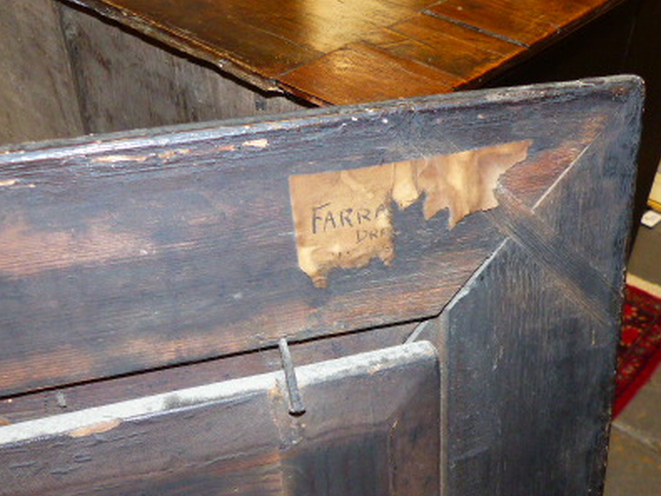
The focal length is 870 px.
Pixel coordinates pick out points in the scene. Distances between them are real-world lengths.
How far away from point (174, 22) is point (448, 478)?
0.51 meters

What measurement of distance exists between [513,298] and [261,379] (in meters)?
0.19

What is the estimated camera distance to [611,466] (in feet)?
6.03

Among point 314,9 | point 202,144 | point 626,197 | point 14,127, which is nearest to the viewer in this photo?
point 202,144

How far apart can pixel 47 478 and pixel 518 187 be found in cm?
36

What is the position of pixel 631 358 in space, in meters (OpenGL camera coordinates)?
(0.74, -0.27, -2.09)

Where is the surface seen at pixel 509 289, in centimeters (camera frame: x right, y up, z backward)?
(13, -3, -61)

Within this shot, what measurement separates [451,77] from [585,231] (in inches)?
9.9

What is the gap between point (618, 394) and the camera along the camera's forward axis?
197 cm

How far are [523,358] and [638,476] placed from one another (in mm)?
1349

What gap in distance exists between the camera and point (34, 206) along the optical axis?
0.51 m

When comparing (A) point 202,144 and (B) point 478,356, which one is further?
(B) point 478,356

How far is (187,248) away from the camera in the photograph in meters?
0.54

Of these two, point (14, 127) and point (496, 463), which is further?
point (14, 127)

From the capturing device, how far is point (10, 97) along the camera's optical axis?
3.87ft

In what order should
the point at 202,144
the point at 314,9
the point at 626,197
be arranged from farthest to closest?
the point at 314,9, the point at 626,197, the point at 202,144

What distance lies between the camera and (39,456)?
0.56 m

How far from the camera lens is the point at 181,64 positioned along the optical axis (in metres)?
0.94

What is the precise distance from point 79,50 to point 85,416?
602 mm

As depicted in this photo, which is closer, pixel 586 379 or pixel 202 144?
pixel 202 144

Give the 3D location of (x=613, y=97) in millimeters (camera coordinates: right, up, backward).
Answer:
(190, 101, -584)

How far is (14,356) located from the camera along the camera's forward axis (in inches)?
21.1

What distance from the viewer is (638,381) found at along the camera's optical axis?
2.02 metres
